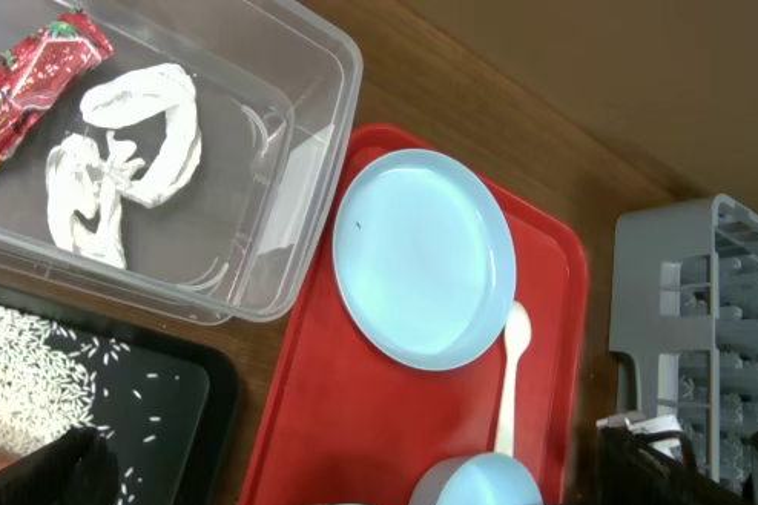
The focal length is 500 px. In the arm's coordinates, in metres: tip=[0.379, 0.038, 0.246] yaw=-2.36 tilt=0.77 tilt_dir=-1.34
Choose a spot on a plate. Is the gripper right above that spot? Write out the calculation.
Plate: at (424, 250)
Spot straight below the gripper: (168, 393)
Error right in the picture: about 0.200 m
Error up in the picture: about 0.117 m
Picture right, in the arm's axes = (cos(yaw), sin(yaw)) = (cos(-2.36), sin(-2.36)) = (-0.710, -0.704)
Picture up, in the arm's axes = (-sin(yaw), cos(yaw)) = (0.704, -0.710)
Move = error right * picture right + error up * picture up = 0.200 * (-0.710, -0.704) + 0.117 * (0.704, -0.710) = (-0.060, -0.224) m
Goal = tip + move = (0.379, 0.038) + (-0.060, -0.224) = (0.319, -0.186) m
Distance to move = sqrt((-0.060)^2 + (-0.224)^2) = 0.232 m
Lined up (within 0.02 m)? 0.232 >= 0.02, so no
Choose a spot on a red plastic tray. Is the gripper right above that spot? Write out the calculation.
Red plastic tray: at (370, 419)
Spot straight below the gripper: (168, 393)
Error right in the picture: about 0.150 m
Error up in the picture: about -0.022 m
Picture right, in the arm's axes = (cos(yaw), sin(yaw)) = (cos(-2.36), sin(-2.36)) = (-0.710, -0.704)
Picture up, in the arm's axes = (-sin(yaw), cos(yaw)) = (0.704, -0.710)
Move = error right * picture right + error up * picture up = 0.150 * (-0.710, -0.704) + (-0.022) * (0.704, -0.710) = (-0.122, -0.090) m
Goal = tip + move = (0.379, 0.038) + (-0.122, -0.090) = (0.257, -0.052) m
Distance to move = sqrt((-0.122)^2 + (-0.090)^2) = 0.152 m
Lined up (within 0.02 m)? 0.152 >= 0.02, so no
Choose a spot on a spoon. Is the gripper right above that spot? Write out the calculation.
Spoon: at (516, 327)
Spot straight below the gripper: (168, 393)
Error right in the picture: about 0.301 m
Error up in the picture: about 0.056 m
Picture right, in the arm's axes = (cos(yaw), sin(yaw)) = (cos(-2.36), sin(-2.36)) = (-0.710, -0.704)
Picture up, in the arm's axes = (-sin(yaw), cos(yaw)) = (0.704, -0.710)
Move = error right * picture right + error up * picture up = 0.301 * (-0.710, -0.704) + 0.056 * (0.704, -0.710) = (-0.174, -0.252) m
Goal = tip + move = (0.379, 0.038) + (-0.174, -0.252) = (0.205, -0.214) m
Distance to move = sqrt((-0.174)^2 + (-0.252)^2) = 0.306 m
Lined up (within 0.02 m)? 0.306 >= 0.02, so no
